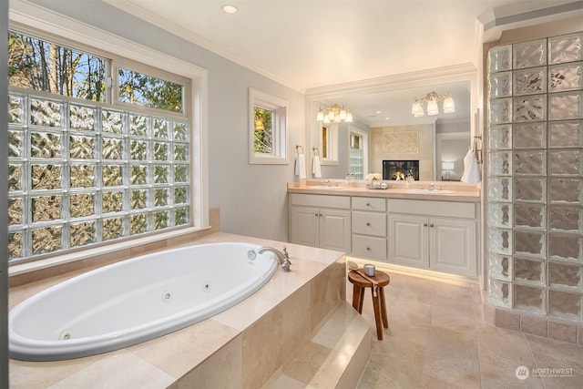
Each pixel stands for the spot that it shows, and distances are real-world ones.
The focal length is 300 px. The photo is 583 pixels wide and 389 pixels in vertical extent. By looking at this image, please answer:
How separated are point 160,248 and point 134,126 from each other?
3.19 ft

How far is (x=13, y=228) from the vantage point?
167cm

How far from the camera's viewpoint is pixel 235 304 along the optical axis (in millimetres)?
1376

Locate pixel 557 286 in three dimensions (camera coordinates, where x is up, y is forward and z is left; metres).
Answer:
(-0.63, 2.01, -1.81)

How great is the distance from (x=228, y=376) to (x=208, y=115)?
7.20ft

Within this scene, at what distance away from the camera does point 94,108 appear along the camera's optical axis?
79.6 inches

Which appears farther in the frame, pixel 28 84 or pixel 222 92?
pixel 222 92

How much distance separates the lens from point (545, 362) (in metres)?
1.78

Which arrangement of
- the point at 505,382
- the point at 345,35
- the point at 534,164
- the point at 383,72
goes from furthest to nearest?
the point at 383,72 > the point at 345,35 > the point at 534,164 > the point at 505,382

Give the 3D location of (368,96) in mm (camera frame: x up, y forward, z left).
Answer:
(1249, 3750, -977)

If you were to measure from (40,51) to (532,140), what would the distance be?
320cm

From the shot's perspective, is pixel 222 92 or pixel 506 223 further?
pixel 222 92

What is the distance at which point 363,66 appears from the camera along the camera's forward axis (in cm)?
318

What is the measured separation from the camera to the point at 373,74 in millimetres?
3439

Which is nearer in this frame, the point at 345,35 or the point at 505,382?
the point at 505,382

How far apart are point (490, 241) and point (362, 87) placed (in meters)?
2.35

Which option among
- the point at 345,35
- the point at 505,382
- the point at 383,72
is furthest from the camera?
the point at 383,72

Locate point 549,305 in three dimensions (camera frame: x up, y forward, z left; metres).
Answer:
(-0.77, 2.04, -1.78)

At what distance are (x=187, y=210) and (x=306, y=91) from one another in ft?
8.02

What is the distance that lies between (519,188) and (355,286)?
1.36 meters

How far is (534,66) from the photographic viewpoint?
6.61 feet

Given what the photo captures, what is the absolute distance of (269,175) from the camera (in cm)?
353

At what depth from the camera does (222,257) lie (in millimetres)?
2354
